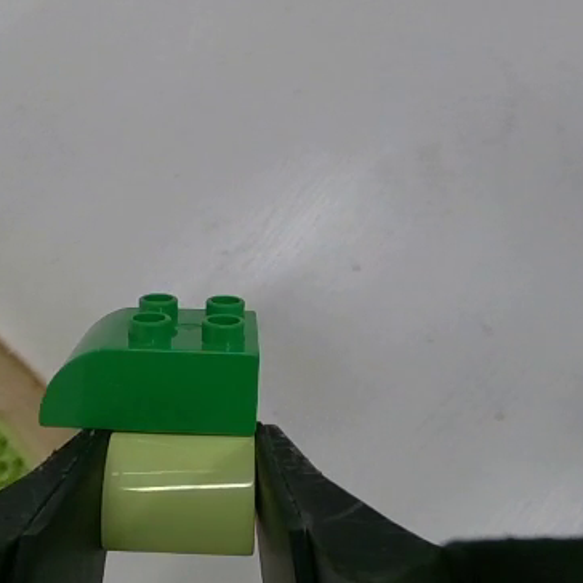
Prompt: Would a gripper nudging the pale yellow-green brick at (x=176, y=490) straight to the image's vertical midline push it left or right?
Response: right

Prompt: If you swept your gaze across the photo from one side edge to the other, which edge, right or left, should you start from to reach the green brick at (x=159, y=367) as late as possible?
Response: right

Prompt: Cutting away the image from the bottom up, is the pale yellow-green brick at (x=176, y=490) gone before the green brick at (x=159, y=367)?
Response: yes

